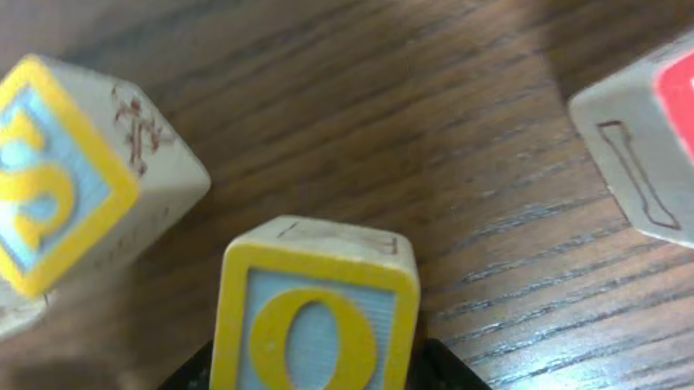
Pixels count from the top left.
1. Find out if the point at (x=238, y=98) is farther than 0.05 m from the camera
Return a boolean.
true
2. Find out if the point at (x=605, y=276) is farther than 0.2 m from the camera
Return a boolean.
false
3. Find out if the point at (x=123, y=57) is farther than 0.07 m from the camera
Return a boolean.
true
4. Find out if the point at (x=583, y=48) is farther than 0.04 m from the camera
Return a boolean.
true
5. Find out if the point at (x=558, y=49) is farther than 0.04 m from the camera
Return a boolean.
true
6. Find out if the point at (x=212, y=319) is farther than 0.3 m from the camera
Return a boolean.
false
